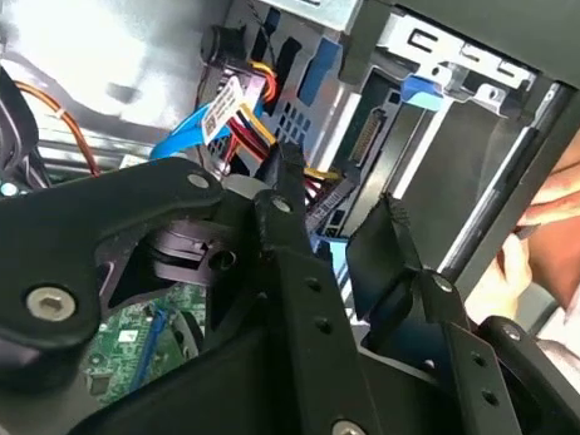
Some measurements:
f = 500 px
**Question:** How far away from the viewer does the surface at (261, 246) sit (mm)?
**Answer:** Roughly 104 millimeters.

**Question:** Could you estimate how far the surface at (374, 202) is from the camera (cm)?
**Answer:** 21.6 centimeters, roughly.

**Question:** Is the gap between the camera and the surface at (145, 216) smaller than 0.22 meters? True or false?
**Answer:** True.

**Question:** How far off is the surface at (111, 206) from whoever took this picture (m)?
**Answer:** Somewhere near 0.089 meters.

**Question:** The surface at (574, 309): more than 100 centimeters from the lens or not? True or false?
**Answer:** False.

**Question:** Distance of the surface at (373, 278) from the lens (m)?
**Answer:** It's roughly 0.138 meters from the lens.

